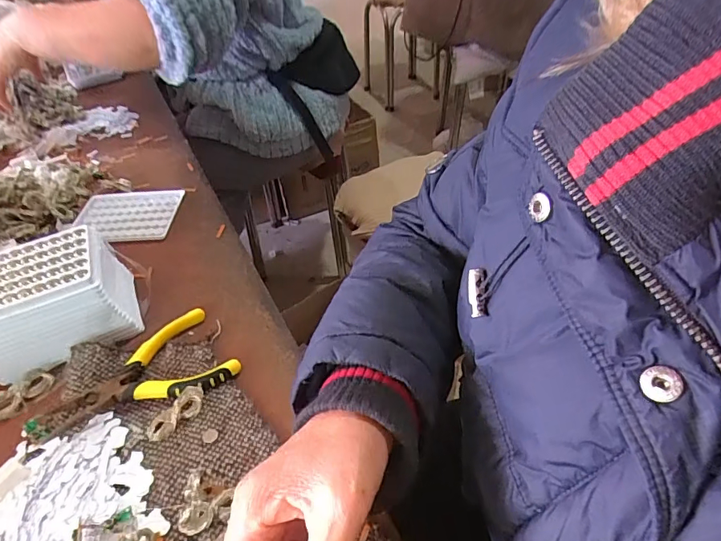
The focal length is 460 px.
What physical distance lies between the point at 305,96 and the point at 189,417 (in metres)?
0.789

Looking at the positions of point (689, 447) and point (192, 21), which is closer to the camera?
point (689, 447)

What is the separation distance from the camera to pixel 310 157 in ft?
3.533

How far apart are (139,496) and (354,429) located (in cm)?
22.2

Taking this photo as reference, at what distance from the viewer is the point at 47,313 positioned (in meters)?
0.407

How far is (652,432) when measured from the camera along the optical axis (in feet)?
0.480

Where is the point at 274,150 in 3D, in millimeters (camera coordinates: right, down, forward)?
(-186, -259, 986)

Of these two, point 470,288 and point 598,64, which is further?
point 470,288

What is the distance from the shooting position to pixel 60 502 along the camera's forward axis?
33.6cm

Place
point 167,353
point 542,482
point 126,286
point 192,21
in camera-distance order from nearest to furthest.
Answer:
1. point 542,482
2. point 167,353
3. point 126,286
4. point 192,21

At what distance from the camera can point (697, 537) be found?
0.151 meters

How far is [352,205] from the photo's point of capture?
114.6cm

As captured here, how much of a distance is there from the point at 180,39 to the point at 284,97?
0.306m

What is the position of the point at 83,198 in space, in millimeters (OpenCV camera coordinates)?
(-380, -99, 629)

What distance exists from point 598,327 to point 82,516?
1.192 feet

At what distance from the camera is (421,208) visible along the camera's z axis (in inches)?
14.72

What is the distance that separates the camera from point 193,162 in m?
0.684

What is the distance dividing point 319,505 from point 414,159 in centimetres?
104.2

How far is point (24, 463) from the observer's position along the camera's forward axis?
37.0 cm

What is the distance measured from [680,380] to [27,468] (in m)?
0.442

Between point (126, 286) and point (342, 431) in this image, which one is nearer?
point (342, 431)

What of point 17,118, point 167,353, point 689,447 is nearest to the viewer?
point 689,447

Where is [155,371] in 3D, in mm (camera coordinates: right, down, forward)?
(-187, 92, 418)
